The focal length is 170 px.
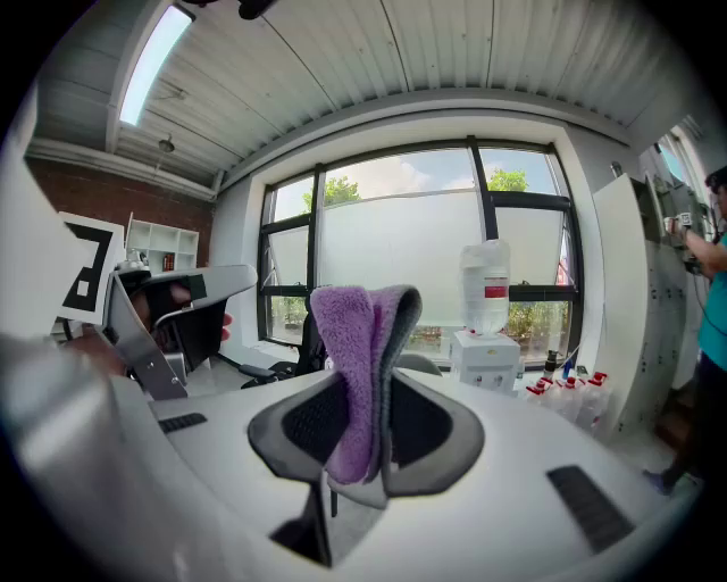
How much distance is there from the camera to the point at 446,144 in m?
1.273

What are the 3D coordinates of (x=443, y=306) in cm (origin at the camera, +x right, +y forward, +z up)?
(63.9, 136.2, -17.7)

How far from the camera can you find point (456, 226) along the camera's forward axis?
1311 mm

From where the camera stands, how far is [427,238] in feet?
4.594

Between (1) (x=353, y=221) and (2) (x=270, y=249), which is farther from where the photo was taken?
(2) (x=270, y=249)

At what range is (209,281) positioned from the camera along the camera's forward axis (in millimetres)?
105

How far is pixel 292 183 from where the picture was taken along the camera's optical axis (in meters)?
1.952

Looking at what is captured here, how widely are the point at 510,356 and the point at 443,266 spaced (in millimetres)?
879

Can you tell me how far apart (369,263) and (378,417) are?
152.6 centimetres

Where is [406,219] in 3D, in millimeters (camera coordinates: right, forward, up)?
(347, 1462, 588)

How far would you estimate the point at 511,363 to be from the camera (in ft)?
2.067

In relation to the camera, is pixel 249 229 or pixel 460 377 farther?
pixel 249 229

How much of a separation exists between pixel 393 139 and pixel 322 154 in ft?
2.526

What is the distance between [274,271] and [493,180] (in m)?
2.585

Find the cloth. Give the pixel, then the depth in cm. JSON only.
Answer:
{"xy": [360, 371], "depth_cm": 9.2}

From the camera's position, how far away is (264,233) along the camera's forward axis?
6.563 feet

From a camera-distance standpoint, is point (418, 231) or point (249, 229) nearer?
point (418, 231)

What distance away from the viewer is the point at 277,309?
6.522ft
